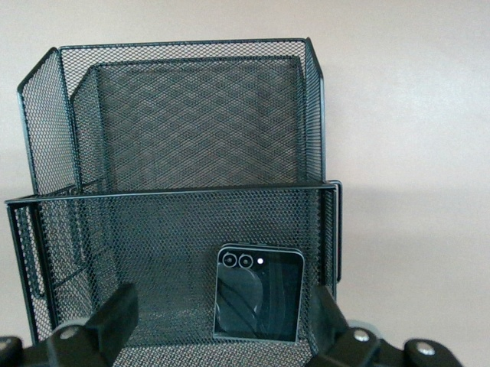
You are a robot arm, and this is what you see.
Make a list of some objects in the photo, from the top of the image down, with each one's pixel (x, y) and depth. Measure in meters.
black wire mesh basket: [145, 160], 0.365 m
black folded smartphone: [259, 287], 0.245 m

